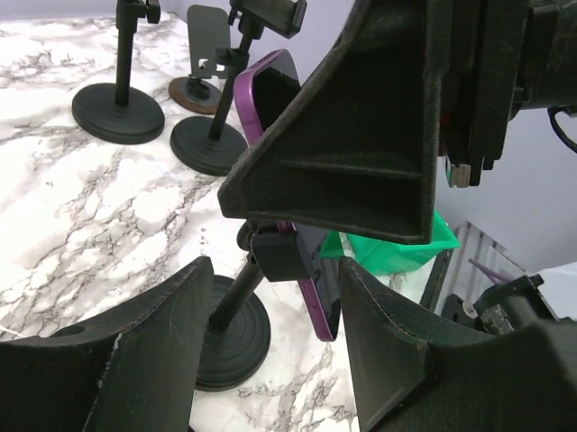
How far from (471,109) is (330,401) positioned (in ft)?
1.057

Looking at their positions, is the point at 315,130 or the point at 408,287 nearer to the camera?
the point at 315,130

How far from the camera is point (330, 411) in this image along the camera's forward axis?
0.342 m

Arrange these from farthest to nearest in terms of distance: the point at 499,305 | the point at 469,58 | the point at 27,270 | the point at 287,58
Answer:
the point at 499,305 → the point at 27,270 → the point at 287,58 → the point at 469,58

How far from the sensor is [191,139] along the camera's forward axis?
0.481 meters

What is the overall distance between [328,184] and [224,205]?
0.044 meters

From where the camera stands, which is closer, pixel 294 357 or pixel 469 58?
pixel 469 58

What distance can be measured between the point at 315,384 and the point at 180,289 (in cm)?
29.3

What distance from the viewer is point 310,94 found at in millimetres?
104

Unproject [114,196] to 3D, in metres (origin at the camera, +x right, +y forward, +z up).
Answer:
(-0.199, 0.394, 0.027)

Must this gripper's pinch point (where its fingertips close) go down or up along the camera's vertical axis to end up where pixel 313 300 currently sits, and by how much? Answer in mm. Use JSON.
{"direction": "down", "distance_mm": 21}

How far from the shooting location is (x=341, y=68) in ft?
0.322

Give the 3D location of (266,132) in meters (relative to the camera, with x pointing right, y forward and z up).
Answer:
(-0.009, 0.122, 0.030)

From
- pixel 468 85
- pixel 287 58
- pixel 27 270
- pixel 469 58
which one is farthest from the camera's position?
pixel 27 270

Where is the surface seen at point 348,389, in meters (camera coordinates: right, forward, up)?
(0.059, 0.365, -0.176)

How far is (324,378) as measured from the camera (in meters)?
0.362

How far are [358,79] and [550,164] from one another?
60.6 centimetres

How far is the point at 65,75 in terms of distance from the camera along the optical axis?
485 millimetres

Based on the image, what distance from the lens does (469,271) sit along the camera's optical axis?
58.9cm

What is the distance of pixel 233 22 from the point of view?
0.382m

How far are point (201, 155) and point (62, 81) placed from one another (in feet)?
0.712

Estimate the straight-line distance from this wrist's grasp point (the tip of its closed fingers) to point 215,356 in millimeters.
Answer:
208

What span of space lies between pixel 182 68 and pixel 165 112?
14.0cm

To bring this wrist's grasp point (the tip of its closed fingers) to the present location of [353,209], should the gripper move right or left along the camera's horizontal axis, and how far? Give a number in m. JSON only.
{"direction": "right", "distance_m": 0.029}

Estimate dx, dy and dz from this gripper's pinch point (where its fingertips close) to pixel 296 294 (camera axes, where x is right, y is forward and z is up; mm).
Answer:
(12, 264, -68)

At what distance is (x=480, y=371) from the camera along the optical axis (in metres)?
0.044

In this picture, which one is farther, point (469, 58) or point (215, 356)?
point (215, 356)
